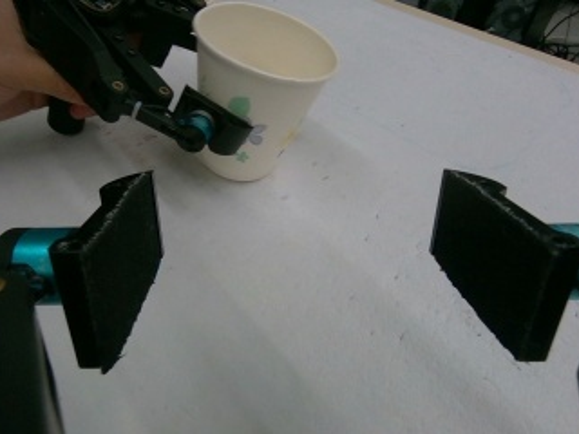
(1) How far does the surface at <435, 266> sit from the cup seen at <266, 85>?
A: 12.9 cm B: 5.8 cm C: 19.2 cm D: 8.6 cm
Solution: A
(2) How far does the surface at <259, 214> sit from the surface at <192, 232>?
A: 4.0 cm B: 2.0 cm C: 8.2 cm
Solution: A
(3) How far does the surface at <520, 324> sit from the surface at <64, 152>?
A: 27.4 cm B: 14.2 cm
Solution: A
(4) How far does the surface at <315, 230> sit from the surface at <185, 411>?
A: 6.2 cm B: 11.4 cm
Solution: B
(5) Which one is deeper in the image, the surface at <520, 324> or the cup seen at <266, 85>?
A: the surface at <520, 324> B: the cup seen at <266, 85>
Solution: B
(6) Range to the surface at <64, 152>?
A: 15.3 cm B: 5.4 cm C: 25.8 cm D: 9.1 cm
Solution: C
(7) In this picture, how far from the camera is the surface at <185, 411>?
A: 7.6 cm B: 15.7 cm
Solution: B
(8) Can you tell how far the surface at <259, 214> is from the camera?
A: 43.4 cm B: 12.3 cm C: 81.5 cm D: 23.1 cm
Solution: D
